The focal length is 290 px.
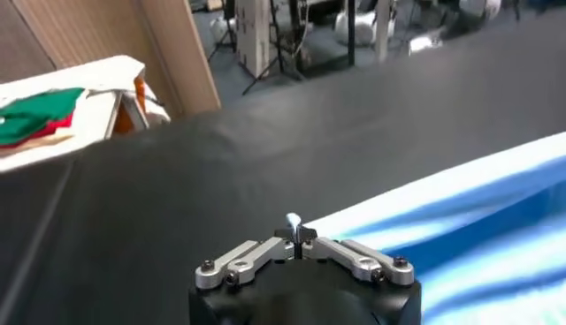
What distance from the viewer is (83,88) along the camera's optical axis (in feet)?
2.268

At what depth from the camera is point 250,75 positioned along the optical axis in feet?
8.852

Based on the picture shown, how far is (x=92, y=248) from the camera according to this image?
0.331 metres

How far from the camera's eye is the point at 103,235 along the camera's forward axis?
34.4cm

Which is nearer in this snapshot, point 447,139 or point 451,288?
point 451,288

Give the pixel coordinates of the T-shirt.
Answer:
[460, 203]

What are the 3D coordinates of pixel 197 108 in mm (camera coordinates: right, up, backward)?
(-494, 320, -1677)

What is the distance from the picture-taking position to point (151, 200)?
1.238ft

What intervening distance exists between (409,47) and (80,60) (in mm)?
2032

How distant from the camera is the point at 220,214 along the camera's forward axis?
34.3 centimetres

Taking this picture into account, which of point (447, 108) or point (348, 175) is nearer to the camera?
point (348, 175)

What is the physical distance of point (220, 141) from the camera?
18.00 inches

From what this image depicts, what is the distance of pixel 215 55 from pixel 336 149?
3.260m

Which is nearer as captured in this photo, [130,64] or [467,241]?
[467,241]

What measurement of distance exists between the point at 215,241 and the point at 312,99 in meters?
0.308

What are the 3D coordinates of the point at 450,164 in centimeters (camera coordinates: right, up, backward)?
(20.2, -0.1, -34.8)

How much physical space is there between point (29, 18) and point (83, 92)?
910mm

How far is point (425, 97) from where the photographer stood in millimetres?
466
